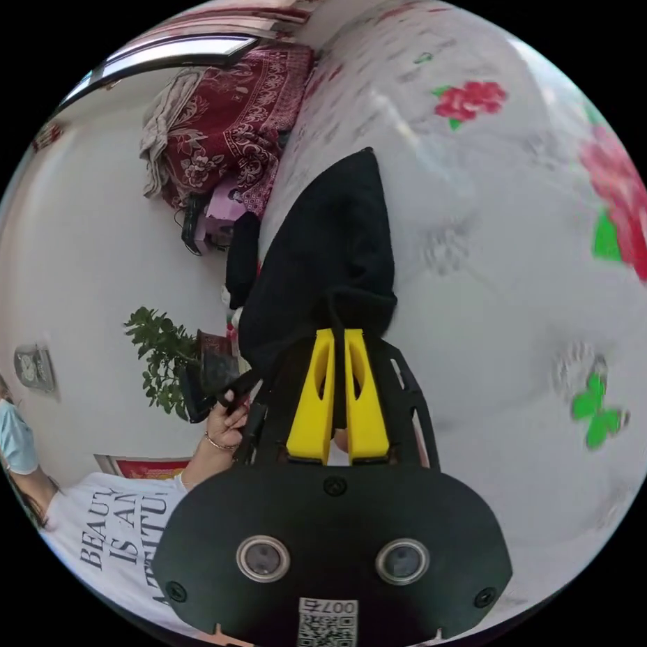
The spot at pixel 401,432 vs the spot at pixel 444,180, which is nearer the lens?
Answer: The spot at pixel 401,432
depth from camera for the spot at pixel 231,219
Report lengths in cm.
Answer: Approx. 56 centimetres
How far is the spot at pixel 169,256 from where the picture was taken (cm)?
Answer: Approx. 72 centimetres
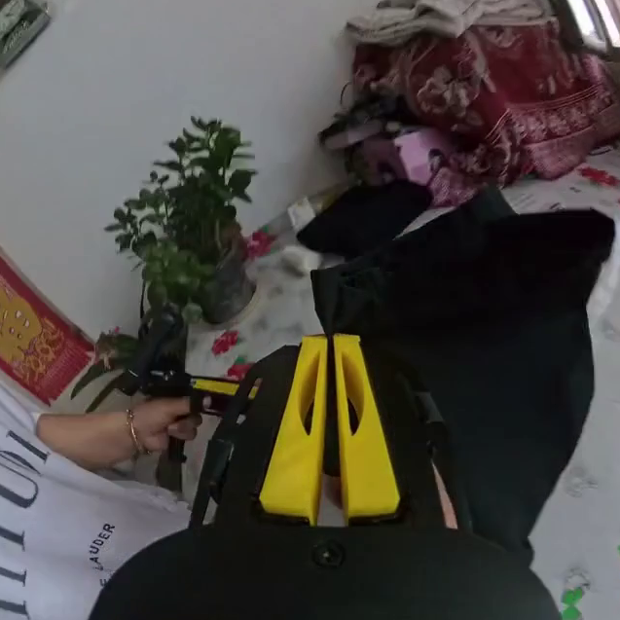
The spot at pixel 296,164 vs the spot at pixel 210,373, which is nearer the lens?
Answer: The spot at pixel 210,373
depth from camera for the spot at pixel 385,541
Report lengths in cm.
Answer: Approx. 4 centimetres
How far is the spot at pixel 285,227 from where the picture was taken (cm)?
Answer: Approx. 87 centimetres
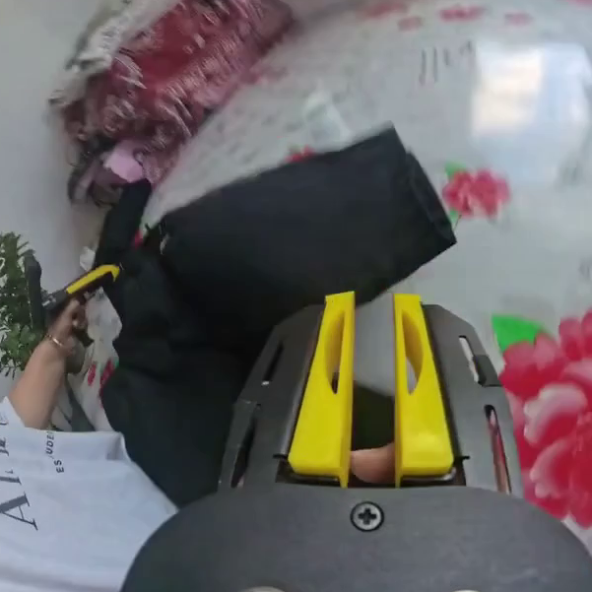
The spot at pixel 587,292 vs the spot at pixel 440,151, which is nearer the lens?
Answer: The spot at pixel 587,292
depth from camera for the spot at pixel 557,201
Report lengths in cm.
Answer: Approx. 18 centimetres
How far is the spot at pixel 489,307 from where the picture was taken (cm)?
Answer: Approx. 19 centimetres
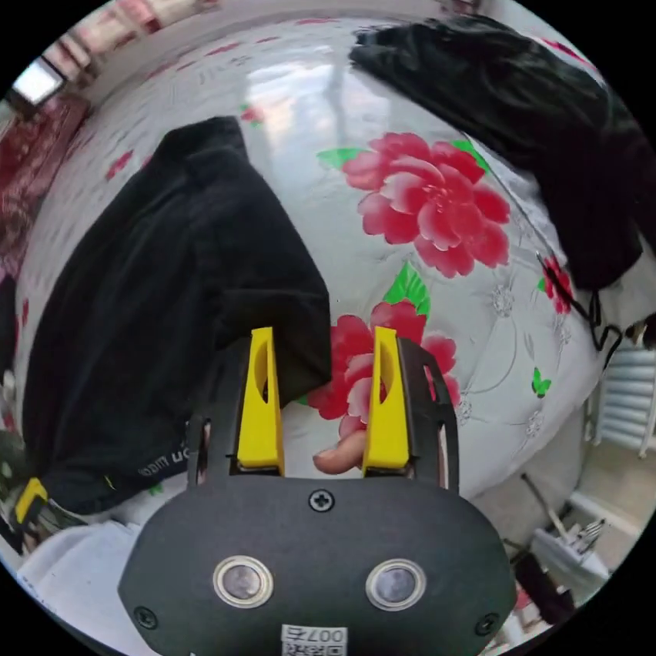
depth from camera for the spot at pixel 370,523
Report lengths in cm.
Answer: Approx. 4 centimetres
How far is the spot at pixel 466,222 from where the picture was taken (cm)?
Answer: Approx. 17 centimetres
